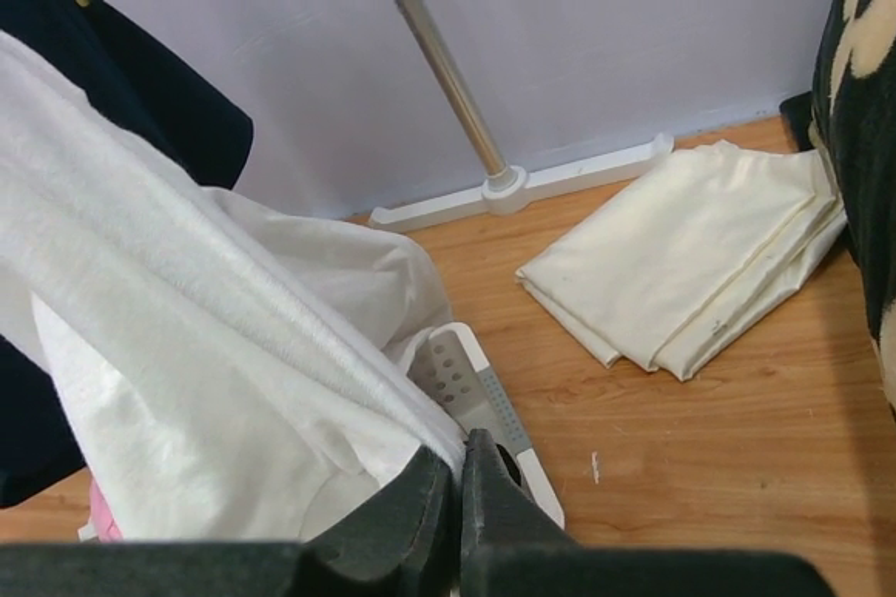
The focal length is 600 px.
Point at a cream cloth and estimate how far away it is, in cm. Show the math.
Pixel: (720, 232)
Endpoints: (580, 342), (818, 158)
Span in pixels = sqrt((818 - 580)**2 + (342 - 158)**2) = 301 px
Real span ~ 23.3 cm
Distance from the camera = focal length * real span / span in pixels = 600 * 23.3 / 301 = 46.4 cm
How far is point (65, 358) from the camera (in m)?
0.197
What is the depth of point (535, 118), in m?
0.709
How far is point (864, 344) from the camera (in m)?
0.397
